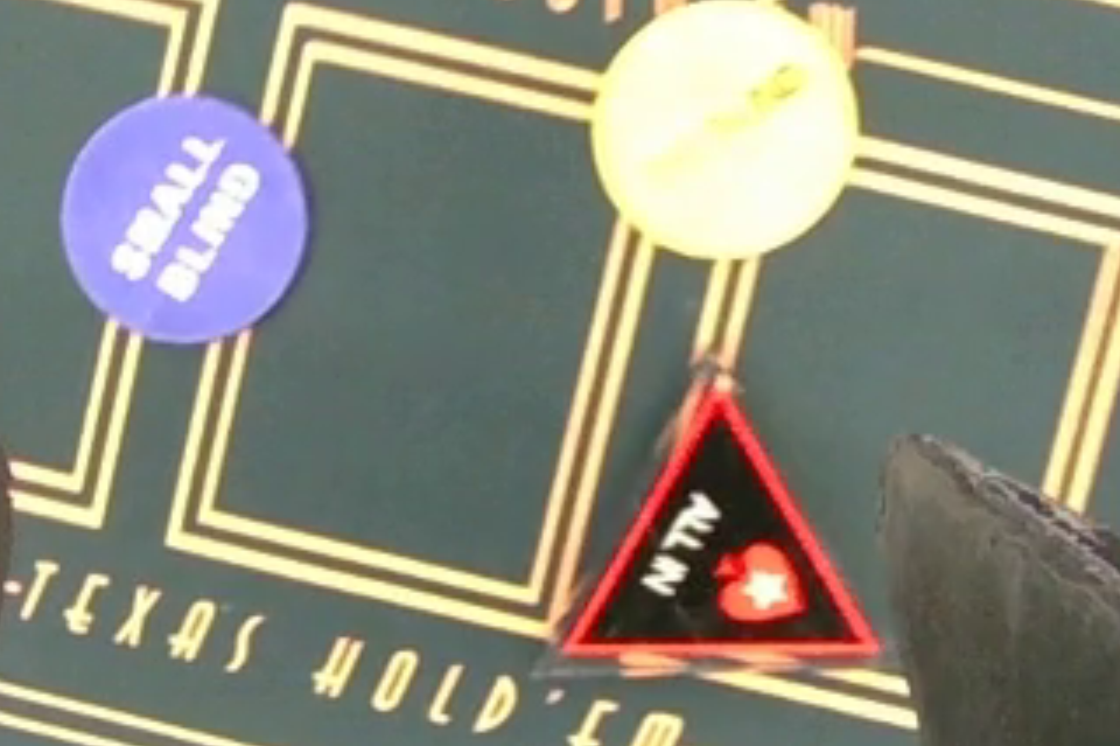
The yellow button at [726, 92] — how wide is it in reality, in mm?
49 millimeters
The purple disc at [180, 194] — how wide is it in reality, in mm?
47 millimeters
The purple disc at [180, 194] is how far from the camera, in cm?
29.1 centimeters
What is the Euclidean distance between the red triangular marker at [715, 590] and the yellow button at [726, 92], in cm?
9.3 centimeters
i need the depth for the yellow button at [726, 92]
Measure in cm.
28.4 centimeters
